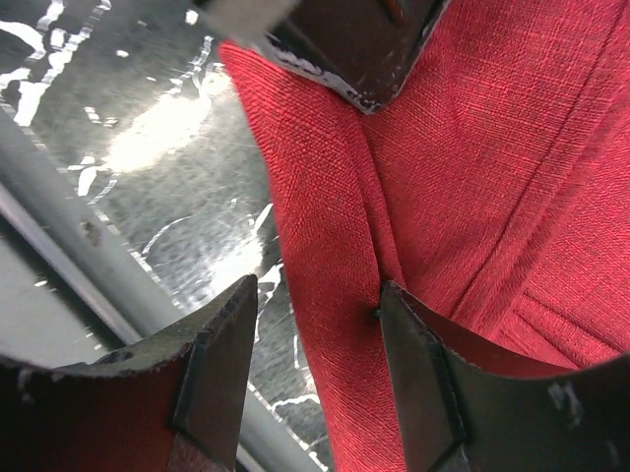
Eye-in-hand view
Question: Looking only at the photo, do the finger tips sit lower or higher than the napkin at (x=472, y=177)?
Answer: Lower

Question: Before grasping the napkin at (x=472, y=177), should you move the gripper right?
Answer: Yes

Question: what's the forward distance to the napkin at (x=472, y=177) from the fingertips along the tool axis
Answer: Roughly 3.0 centimeters

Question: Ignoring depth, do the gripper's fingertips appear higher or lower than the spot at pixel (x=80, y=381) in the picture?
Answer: Higher

